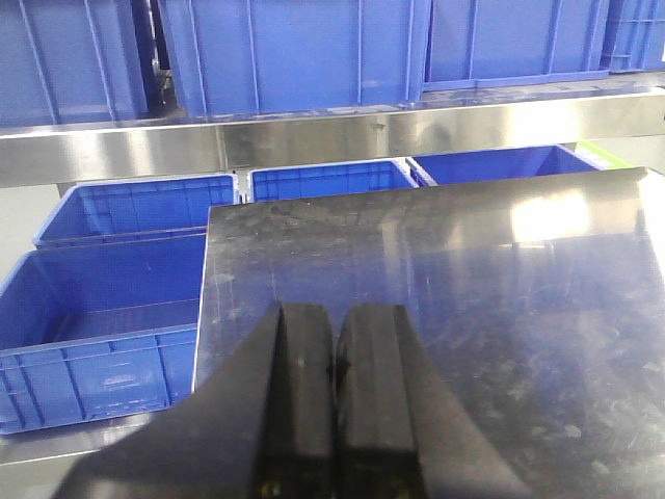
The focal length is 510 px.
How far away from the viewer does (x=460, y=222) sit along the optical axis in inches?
22.75

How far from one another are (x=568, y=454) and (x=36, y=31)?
2.117 ft

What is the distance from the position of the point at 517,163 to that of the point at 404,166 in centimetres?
33.3

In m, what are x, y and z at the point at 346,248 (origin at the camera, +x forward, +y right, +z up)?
(0.534, 0.029, -0.023)

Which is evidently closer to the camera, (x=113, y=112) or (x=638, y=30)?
(x=113, y=112)

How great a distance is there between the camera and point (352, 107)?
2.187ft

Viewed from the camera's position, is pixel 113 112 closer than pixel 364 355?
No

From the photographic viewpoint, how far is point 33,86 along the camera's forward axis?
60.6 cm

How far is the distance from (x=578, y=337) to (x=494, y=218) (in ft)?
0.681

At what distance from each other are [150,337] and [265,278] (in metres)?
0.421

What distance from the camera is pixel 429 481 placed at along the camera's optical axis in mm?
64

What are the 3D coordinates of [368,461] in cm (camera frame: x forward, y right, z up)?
(7.3, 0.7, -3.3)

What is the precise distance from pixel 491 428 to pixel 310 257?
0.810 ft

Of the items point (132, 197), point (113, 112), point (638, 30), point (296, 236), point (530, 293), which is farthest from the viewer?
point (132, 197)

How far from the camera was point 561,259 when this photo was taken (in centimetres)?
50.4

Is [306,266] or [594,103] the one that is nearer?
[306,266]

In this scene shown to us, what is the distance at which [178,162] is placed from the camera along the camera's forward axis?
61.2 centimetres

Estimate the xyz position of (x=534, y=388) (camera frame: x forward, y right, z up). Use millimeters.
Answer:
(356, 149, -111)

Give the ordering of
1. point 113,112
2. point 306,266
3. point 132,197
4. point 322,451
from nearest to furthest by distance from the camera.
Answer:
1. point 322,451
2. point 306,266
3. point 113,112
4. point 132,197

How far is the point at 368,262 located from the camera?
1.672 feet

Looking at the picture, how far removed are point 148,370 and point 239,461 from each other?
863 mm

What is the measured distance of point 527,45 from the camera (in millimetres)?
786

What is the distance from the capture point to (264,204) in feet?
2.090
